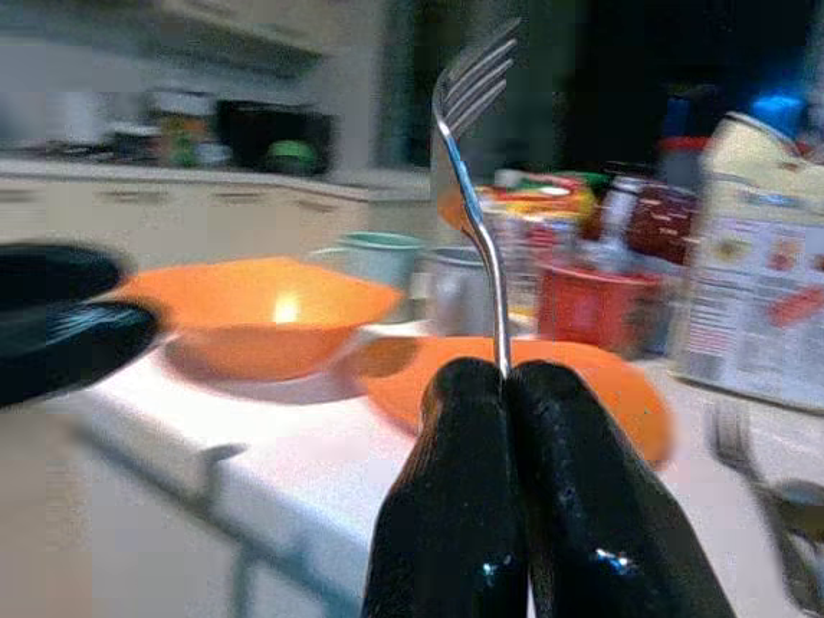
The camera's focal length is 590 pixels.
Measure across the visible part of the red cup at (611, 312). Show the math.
Actual span: about 11.0 cm
Edge pixels: (540, 301), (656, 319)
Apparent span = sqrt((656 - 540)^2 + (319 - 301)^2) = 117 px
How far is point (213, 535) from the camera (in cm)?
34.0
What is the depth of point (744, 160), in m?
0.46
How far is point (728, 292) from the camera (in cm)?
45.6
